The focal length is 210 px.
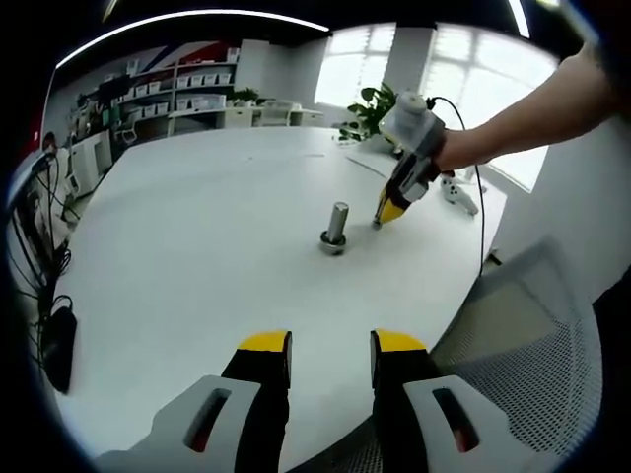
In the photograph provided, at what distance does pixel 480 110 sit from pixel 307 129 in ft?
7.459

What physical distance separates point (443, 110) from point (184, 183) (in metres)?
2.893

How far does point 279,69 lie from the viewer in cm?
358.1

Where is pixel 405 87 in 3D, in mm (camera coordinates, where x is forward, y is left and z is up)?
(2105, -1057, 2050)

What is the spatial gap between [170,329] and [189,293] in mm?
49

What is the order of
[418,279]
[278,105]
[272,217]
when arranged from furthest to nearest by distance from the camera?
[278,105]
[272,217]
[418,279]

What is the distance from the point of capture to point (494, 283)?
0.819ft

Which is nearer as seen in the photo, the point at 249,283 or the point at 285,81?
the point at 249,283

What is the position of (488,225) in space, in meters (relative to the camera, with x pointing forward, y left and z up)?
(0.536, -0.531, 0.049)

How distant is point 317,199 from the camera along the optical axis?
0.399 meters

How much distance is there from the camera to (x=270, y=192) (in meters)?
0.389

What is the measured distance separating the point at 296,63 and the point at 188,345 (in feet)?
17.572

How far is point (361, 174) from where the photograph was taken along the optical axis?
57.9 cm

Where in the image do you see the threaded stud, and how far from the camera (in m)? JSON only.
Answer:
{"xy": [336, 224], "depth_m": 0.260}

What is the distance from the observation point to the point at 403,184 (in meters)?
0.284

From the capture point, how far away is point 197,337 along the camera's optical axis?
15.2cm

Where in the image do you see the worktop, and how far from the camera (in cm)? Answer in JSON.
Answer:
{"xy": [198, 228], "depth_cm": 26.9}

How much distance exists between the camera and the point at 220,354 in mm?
147

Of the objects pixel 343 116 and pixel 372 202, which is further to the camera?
pixel 343 116
